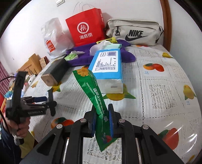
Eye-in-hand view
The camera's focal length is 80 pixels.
true distance the white Miniso bag at 54,37 to the purple cloth at 80,59	33.5 centimeters
distance from camera to the red paper bag at 85,26	38.1 centimeters
estimated depth of the green snack packet at 93,95	9.3 centimeters
the purple cloth at 80,59 depth estimate	30.9 centimeters
